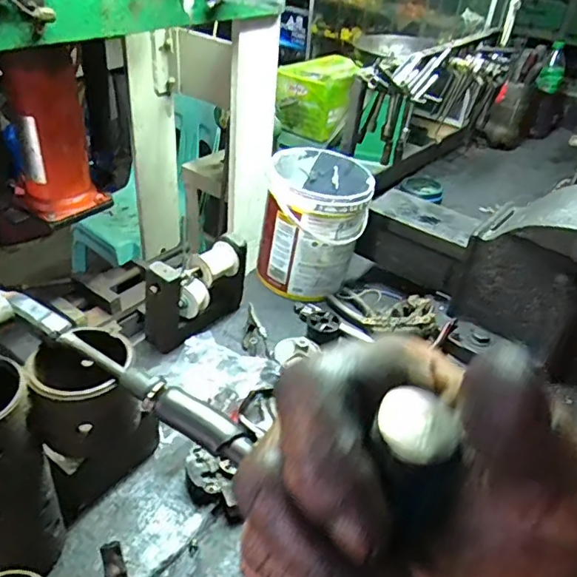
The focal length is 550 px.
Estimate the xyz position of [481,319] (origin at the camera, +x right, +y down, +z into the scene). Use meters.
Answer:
(0.310, 0.049, 0.877)

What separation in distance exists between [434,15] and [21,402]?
5.398 feet

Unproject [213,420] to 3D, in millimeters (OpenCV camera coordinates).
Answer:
(-58, 102, 420)

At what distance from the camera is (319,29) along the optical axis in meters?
1.892

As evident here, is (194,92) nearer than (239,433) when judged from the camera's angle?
No

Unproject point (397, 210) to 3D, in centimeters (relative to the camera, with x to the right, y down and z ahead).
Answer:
(18.2, -13.0, 91.2)

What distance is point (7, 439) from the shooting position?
1.431 ft

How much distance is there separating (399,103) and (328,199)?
30.2cm

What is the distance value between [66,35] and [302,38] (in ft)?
4.626

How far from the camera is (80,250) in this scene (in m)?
1.848

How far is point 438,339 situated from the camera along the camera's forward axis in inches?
33.89

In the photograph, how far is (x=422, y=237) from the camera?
34.86 inches

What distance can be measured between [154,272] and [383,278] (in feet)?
1.509

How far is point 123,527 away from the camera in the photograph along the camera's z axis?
0.591 m

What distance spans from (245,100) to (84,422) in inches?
26.13

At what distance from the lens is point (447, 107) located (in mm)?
1489

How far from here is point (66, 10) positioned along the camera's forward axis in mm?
642

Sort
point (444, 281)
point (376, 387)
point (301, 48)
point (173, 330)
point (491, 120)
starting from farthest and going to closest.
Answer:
point (301, 48), point (491, 120), point (444, 281), point (173, 330), point (376, 387)

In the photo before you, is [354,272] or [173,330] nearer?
[173,330]

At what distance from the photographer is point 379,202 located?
0.937 meters

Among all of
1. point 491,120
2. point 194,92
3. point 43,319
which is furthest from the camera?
point 491,120

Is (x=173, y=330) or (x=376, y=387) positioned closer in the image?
(x=376, y=387)

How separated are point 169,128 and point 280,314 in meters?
0.571
